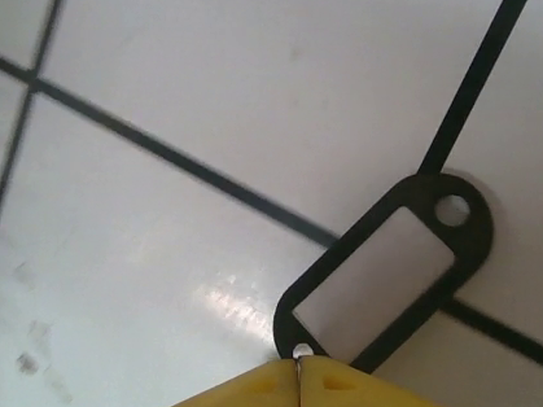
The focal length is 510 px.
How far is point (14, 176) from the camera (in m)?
0.137
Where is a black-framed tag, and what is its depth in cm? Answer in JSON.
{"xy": [421, 193], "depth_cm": 10.1}
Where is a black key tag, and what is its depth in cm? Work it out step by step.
Location: (421, 241)
Opposite edges: (312, 348), (476, 189)
Size in pixels = sqrt((476 - 312)^2 + (348 - 189)^2) = 228 px
Physical size ≈ 4.8 cm
Distance from the camera = focal length * physical size / size in pixels = 510 * 4.8 / 228 = 10.7 cm
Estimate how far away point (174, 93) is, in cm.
11.8
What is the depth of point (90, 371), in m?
0.135
